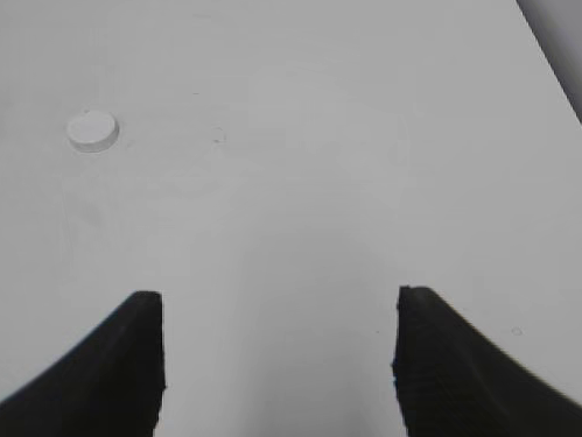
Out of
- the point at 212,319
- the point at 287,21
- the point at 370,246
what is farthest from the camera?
the point at 287,21

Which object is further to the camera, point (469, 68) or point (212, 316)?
point (469, 68)

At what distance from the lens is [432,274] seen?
41.4cm

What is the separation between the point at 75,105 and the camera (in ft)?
1.655

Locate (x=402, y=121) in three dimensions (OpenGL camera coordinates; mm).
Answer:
(99, 86, -506)

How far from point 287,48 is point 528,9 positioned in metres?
0.284

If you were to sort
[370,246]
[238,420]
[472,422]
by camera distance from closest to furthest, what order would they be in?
[472,422], [238,420], [370,246]

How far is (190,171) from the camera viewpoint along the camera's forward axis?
464 millimetres

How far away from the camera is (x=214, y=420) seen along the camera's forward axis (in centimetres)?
34.8

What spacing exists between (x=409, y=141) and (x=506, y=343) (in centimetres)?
18.8

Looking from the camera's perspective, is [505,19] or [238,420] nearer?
[238,420]

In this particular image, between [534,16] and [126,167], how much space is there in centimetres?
46.6

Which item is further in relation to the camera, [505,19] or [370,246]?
[505,19]

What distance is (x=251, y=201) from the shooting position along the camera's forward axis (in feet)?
1.472

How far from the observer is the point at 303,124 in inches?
19.73

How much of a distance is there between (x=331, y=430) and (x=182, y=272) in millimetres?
149

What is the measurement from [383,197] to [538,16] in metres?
0.323

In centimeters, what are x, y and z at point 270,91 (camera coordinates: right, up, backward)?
(-1.9, 11.7, -52.4)

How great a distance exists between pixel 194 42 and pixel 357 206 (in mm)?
249

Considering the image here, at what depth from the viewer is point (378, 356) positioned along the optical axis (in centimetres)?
37.6

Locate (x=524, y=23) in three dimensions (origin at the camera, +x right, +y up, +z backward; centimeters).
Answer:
(24.2, 20.3, -59.8)

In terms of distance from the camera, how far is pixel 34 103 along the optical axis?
0.505 meters

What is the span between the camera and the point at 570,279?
41.5cm
